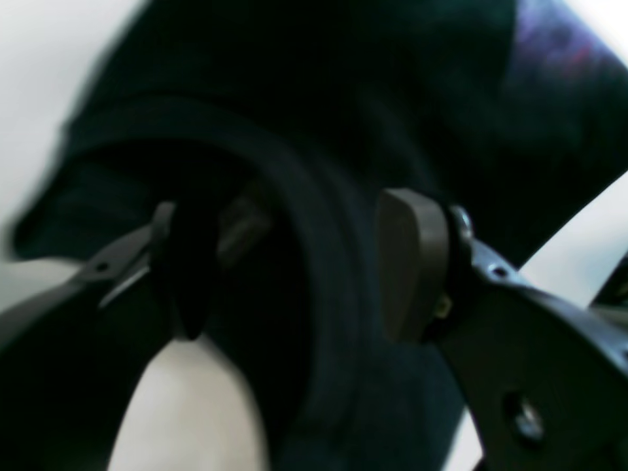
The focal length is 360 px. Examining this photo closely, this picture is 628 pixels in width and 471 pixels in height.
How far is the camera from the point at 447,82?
0.771 feet

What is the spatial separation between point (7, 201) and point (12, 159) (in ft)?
0.08

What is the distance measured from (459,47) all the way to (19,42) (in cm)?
26.6

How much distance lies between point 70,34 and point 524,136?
0.29 metres

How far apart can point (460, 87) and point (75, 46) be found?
23.6cm

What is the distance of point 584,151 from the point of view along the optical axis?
0.822 feet

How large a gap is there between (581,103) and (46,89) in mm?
342

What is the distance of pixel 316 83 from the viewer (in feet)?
0.73

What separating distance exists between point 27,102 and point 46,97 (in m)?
0.01

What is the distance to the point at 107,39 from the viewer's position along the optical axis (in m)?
0.20

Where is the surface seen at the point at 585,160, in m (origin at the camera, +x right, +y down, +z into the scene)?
(0.187, -0.051, 0.249)

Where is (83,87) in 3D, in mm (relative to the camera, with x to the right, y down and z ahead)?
(-134, -86, 201)

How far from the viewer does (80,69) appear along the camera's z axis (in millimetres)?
201

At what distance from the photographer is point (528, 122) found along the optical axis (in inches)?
9.58

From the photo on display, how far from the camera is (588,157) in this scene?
0.821ft

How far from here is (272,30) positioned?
8.55 inches

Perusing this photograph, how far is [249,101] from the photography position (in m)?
0.22

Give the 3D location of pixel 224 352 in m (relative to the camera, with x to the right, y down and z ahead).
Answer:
(-0.056, 0.073, 0.217)
